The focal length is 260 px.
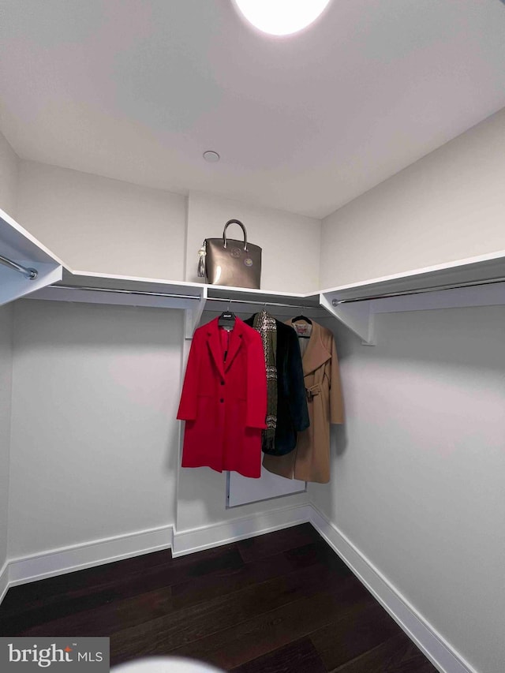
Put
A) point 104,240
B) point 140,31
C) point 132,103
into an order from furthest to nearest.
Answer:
point 104,240 > point 132,103 > point 140,31

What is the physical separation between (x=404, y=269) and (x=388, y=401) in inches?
29.5

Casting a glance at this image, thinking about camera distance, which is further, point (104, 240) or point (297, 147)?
point (104, 240)

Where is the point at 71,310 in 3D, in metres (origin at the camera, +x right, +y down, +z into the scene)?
(-1.08, -0.15, 1.54)

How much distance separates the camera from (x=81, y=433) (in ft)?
5.24

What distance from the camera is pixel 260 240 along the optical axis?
1.89 m

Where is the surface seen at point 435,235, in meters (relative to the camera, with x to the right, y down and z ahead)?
(0.91, -0.50, 1.29)

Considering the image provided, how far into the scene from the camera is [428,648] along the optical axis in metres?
1.22

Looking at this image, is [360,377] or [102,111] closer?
[102,111]

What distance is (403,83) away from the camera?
980mm

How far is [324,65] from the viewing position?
0.93 metres

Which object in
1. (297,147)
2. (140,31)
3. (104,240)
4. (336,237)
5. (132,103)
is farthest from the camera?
(336,237)

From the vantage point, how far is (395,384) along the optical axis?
146 centimetres

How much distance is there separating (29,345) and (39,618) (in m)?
1.39

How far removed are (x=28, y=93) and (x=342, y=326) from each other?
78.6 inches

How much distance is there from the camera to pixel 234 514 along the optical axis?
6.14 feet

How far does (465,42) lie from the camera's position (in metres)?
0.84

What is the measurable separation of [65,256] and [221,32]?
4.37ft

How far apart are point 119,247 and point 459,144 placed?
1889 mm

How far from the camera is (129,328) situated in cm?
167

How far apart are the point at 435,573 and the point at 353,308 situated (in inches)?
53.4

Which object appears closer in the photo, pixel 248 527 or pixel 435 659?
pixel 435 659

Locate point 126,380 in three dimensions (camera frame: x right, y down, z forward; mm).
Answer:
(-812, 285, 1676)
